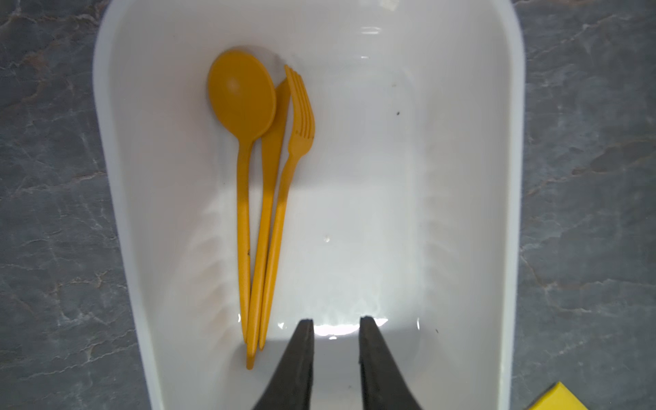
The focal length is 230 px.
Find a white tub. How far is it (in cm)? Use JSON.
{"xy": [461, 178], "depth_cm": 11.7}
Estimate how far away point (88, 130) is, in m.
0.151
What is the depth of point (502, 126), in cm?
9.3
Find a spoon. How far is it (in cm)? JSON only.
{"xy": [241, 96], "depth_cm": 13.7}
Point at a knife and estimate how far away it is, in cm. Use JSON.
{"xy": [272, 152], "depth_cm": 14.9}
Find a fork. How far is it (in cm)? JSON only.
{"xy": [300, 106], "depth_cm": 13.7}
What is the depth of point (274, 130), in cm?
14.7
